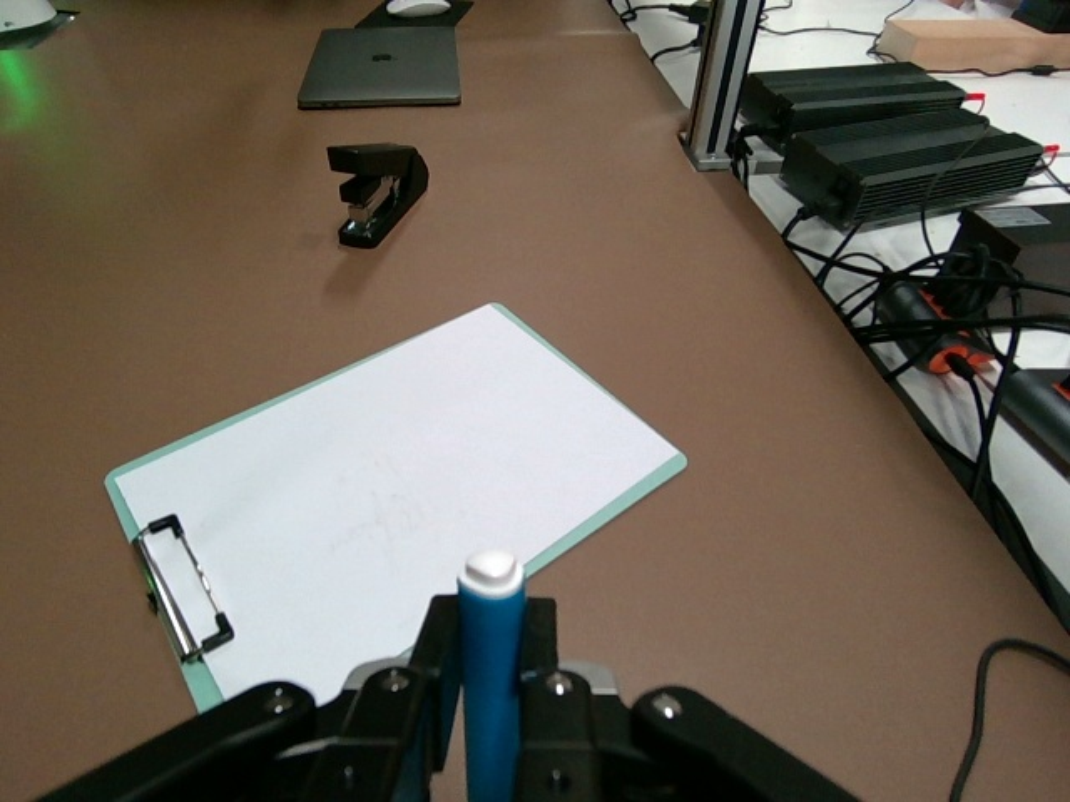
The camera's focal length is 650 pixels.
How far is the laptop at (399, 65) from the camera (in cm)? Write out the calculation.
True size ≈ 20.9 cm
Opposite edges: (308, 69), (457, 64)
Apparent size = √((457 - 308)² + (69 - 64)²) = 149 px
Depth = focal length × true size / apparent size = 650 × 20.9 / 149 = 91.2 cm
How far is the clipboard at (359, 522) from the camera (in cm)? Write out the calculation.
True size ≈ 30.1 cm
Opposite edges: (176, 604), (624, 406)
Apparent size = √((624 - 176)² + (604 - 406)²) = 490 px
Depth = focal length × true size / apparent size = 650 × 30.1 / 490 = 39.9 cm
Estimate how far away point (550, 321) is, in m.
0.534
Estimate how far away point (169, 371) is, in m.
0.479
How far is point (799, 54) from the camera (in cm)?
106.8
